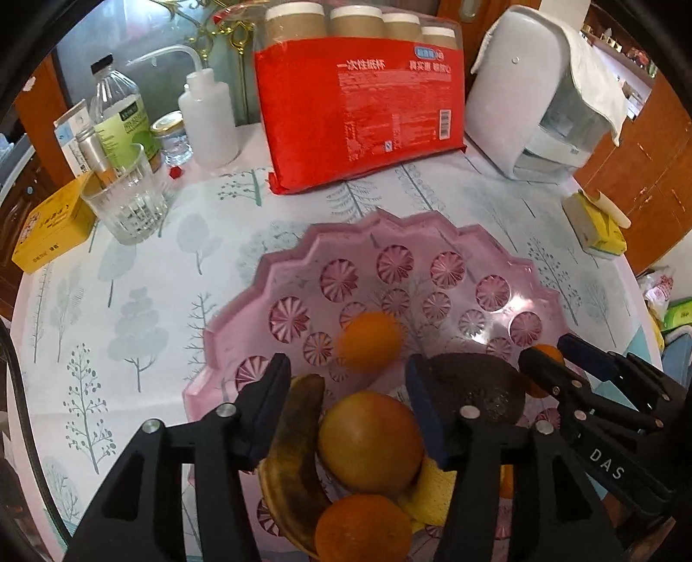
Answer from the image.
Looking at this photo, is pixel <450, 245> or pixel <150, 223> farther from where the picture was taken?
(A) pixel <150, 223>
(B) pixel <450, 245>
(A) pixel <150, 223>

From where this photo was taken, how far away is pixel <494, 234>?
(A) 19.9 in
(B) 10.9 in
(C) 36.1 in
(B) 10.9 in

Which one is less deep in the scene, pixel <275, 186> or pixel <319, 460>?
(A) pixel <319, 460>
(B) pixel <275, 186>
(A) pixel <319, 460>

